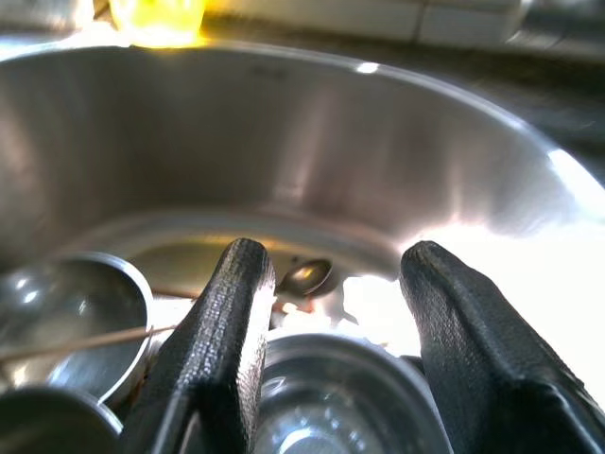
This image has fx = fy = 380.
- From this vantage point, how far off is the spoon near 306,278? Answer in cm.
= 39.9
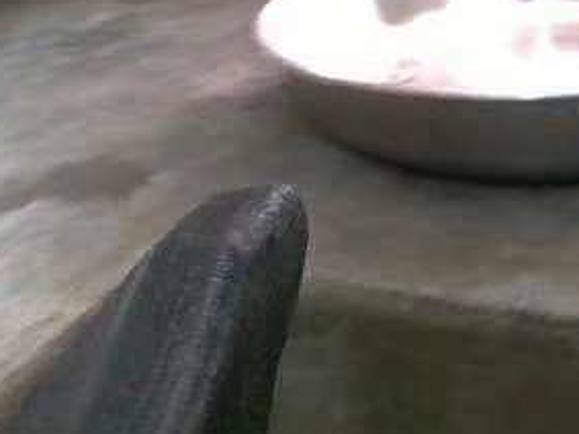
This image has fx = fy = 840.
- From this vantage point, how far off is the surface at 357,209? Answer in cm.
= 21.7
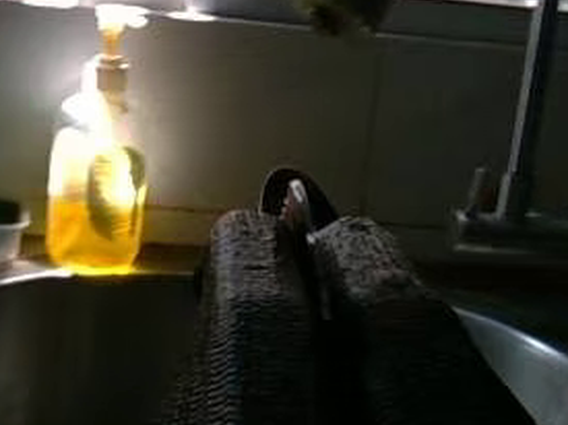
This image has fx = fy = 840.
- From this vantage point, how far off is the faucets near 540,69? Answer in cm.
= 60.0
